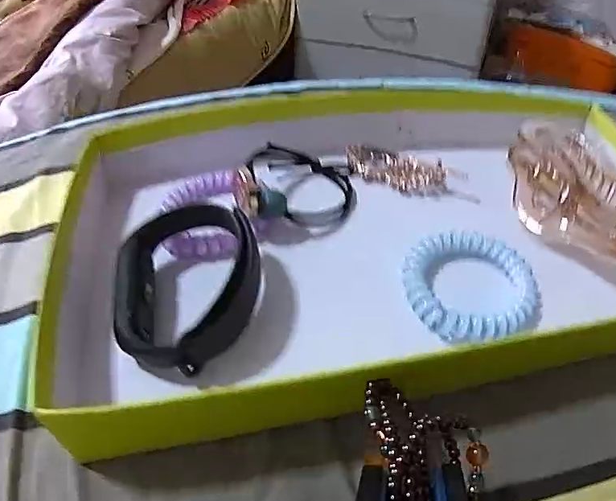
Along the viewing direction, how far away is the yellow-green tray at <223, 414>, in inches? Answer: It's about 5.2 in away.
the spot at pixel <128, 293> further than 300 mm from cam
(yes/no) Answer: no
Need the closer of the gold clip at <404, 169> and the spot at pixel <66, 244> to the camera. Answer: The spot at pixel <66, 244> sits closer.
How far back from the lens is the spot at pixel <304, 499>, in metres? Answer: Somewhere near 0.133 m.
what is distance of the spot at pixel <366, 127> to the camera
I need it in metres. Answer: Maybe 0.249 m.
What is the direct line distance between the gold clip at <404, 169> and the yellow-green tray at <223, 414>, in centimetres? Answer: Approximately 15.3 cm.
